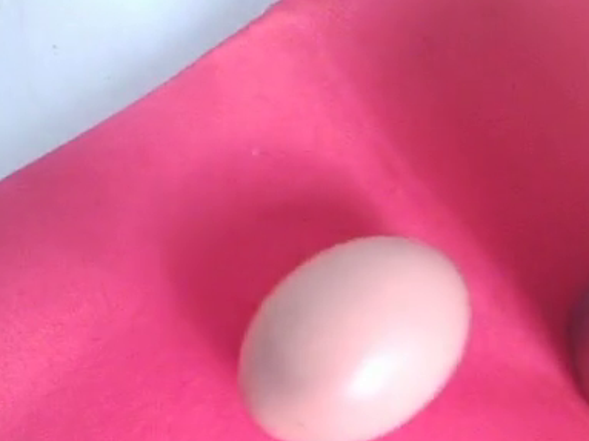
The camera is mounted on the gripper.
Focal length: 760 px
<question>In the real world, how wide is the egg?</question>
<answer>2.3 inches.</answer>
